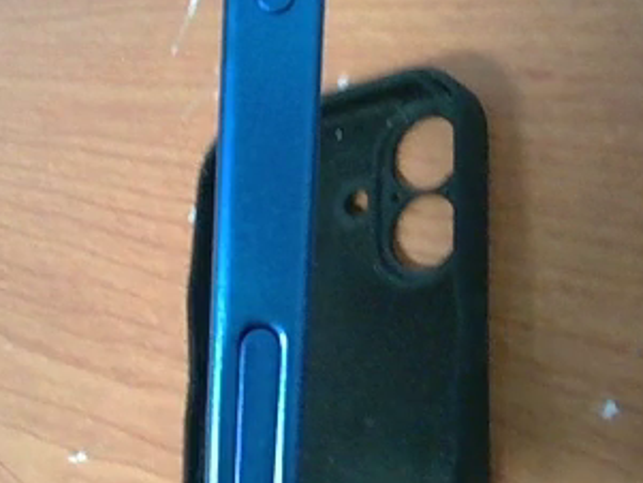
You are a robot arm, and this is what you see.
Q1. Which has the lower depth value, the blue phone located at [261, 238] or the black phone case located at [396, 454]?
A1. the blue phone

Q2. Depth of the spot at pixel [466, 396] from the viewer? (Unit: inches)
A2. I'd estimate 6.5 in.

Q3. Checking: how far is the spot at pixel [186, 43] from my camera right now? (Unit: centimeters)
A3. It's about 24.9 cm away.

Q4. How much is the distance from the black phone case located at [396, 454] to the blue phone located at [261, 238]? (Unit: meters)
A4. Straight line: 0.114 m.

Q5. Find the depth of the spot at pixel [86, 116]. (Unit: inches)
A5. 10.8 in.

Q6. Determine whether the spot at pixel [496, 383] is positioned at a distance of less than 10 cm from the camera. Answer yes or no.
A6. no

